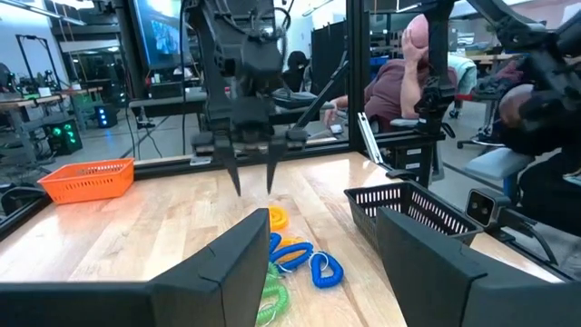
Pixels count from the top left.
[request] Next: depth of the spot at pixel 17,123 minus depth of the spot at pixel 354,221.
[reply] 125.8 inches behind.
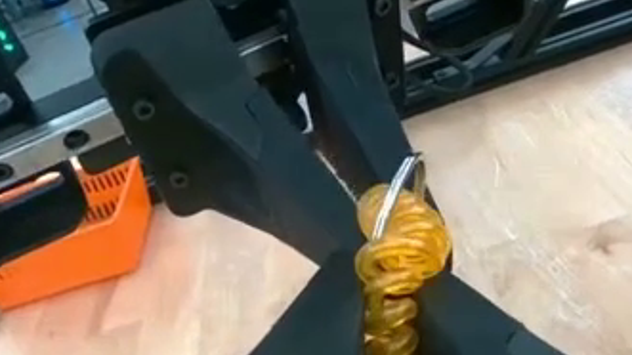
[request] Next: depth of the spot at pixel 294,281 minus depth of the spot at pixel 314,50.
[reply] 11.2 inches behind.
